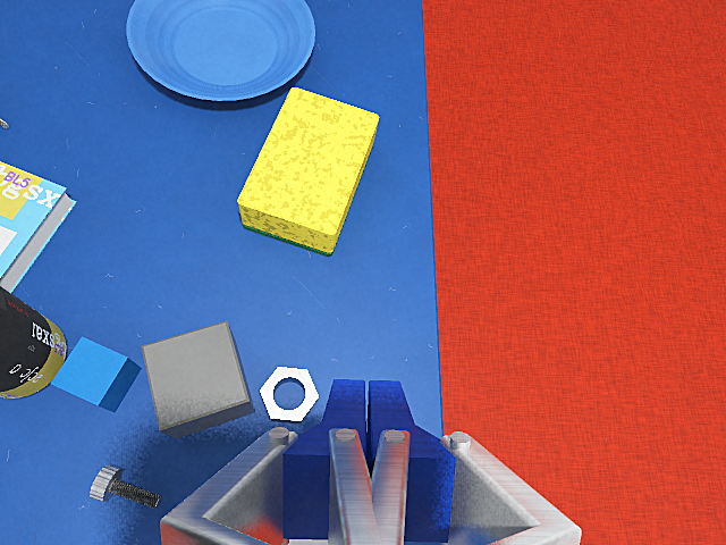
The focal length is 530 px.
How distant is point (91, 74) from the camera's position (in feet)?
1.39

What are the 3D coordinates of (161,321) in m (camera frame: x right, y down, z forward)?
(-0.136, 0.033, 0.356)

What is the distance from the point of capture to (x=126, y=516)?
0.31 m

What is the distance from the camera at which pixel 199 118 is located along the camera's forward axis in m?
0.42

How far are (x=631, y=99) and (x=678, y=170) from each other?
0.802 ft

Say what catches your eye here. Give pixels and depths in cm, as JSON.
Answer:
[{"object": "cube", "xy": [96, 375], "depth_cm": 30.9}, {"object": "bolt", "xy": [117, 487], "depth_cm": 30.4}, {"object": "sponge", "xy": [309, 172], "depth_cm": 36.7}, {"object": "plate", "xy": [221, 44], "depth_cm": 44.5}, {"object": "block", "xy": [196, 380], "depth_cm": 29.6}, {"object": "nut", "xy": [281, 379], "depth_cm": 33.5}]

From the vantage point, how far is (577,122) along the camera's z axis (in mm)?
1426

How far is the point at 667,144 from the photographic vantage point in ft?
4.70

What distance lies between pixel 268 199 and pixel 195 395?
0.14 meters

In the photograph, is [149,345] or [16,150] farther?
[16,150]

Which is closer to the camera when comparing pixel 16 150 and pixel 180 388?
pixel 180 388

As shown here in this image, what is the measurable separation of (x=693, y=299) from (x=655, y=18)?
91.9cm

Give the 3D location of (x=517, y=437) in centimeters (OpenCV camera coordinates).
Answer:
(31.9, 34.0, 108.7)

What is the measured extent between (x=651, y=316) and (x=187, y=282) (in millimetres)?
1175

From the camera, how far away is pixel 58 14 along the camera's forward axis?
1.453 ft

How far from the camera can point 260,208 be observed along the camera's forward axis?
35.3cm

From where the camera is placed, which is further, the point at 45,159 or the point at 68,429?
the point at 45,159

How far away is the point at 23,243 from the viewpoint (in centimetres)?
34.5
